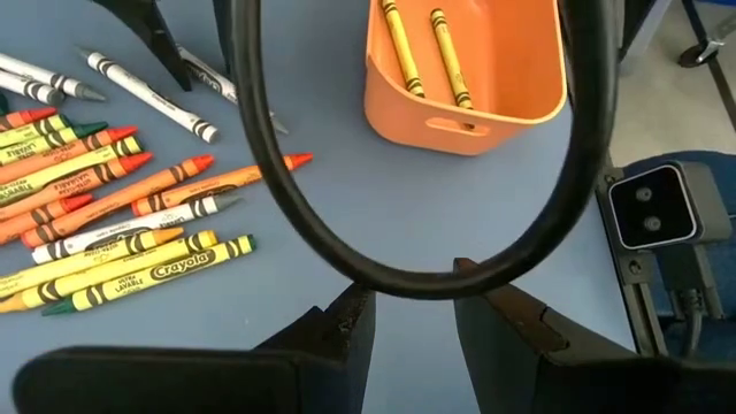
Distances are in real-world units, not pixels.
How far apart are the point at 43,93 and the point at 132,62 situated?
4.5cm

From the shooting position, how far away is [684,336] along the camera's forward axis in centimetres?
21.1

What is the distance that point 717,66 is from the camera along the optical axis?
5.316ft

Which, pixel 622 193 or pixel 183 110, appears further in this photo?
pixel 622 193

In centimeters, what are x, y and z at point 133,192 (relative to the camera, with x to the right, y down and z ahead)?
(-11.5, -0.9, 17.9)

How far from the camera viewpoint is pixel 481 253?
219 mm

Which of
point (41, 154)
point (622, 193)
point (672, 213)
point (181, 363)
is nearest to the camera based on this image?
point (181, 363)

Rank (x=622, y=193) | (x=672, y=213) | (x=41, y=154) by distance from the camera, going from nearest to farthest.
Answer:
(x=41, y=154) < (x=672, y=213) < (x=622, y=193)

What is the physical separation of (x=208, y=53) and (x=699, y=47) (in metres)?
2.085

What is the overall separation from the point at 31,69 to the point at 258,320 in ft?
0.558

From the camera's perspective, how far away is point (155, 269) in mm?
171

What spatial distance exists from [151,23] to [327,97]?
0.315 feet

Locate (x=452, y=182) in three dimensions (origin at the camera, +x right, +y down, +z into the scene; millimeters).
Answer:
(50, -18, 229)

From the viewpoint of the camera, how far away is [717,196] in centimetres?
20.0

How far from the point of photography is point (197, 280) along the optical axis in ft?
0.590

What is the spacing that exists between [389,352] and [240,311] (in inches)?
3.03

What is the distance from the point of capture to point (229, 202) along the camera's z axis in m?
0.193

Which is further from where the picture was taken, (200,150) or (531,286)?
(531,286)

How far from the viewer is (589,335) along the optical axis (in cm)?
6.3

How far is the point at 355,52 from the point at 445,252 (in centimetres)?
14.1

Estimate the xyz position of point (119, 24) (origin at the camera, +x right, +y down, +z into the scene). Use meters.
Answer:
(-0.144, -0.106, 0.211)

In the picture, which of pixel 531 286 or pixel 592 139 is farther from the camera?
pixel 531 286

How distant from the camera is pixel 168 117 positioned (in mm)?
201
